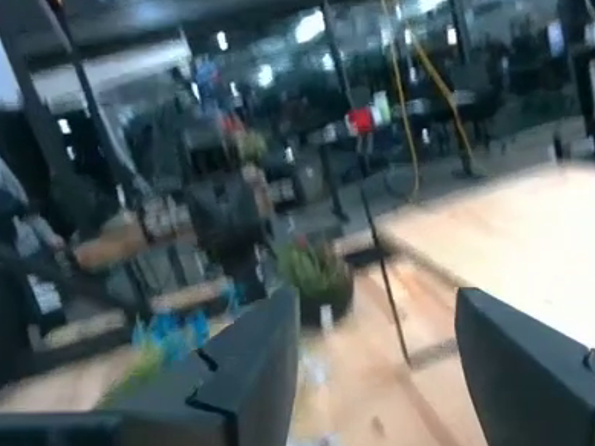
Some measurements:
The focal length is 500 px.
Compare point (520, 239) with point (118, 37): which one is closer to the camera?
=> point (520, 239)
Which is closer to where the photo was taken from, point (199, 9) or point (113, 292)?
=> point (113, 292)
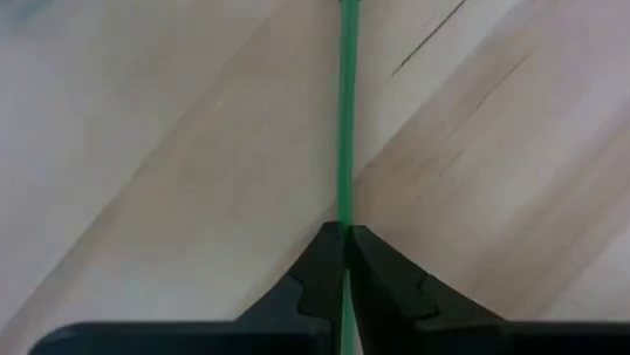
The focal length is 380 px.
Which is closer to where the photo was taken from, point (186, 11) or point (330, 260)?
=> point (330, 260)
